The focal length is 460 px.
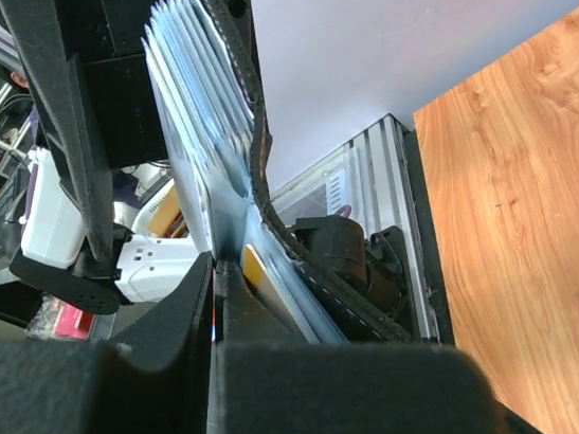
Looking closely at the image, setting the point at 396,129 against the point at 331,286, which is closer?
the point at 331,286

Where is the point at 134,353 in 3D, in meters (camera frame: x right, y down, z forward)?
(-0.024, 0.021, 0.069)

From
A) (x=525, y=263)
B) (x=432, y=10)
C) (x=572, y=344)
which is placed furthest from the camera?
(x=432, y=10)

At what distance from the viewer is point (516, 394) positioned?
401 millimetres

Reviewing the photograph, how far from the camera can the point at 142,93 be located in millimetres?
181

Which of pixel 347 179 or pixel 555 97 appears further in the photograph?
pixel 347 179

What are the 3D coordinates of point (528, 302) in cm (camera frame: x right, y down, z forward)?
(21.0, 7.5, 43.0)

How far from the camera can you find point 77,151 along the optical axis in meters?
0.143

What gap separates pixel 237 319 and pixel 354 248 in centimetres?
36.5

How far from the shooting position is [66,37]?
156mm

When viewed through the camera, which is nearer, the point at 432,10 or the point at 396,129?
the point at 432,10

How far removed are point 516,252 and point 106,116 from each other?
411mm

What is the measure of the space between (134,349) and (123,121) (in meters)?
0.137

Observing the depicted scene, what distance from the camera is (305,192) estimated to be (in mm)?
781

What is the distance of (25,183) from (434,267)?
56.3cm

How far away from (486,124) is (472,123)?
0.019 meters

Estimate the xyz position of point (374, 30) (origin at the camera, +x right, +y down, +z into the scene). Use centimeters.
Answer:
(11.0, -24.6, 60.7)

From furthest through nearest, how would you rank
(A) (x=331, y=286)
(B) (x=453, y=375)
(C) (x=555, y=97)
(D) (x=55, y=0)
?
(C) (x=555, y=97), (D) (x=55, y=0), (A) (x=331, y=286), (B) (x=453, y=375)

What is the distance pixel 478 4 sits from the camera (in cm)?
57.9

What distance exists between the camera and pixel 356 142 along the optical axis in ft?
2.422

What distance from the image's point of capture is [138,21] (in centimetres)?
16.9

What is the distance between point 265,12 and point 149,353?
0.593m

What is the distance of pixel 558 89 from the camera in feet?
1.684
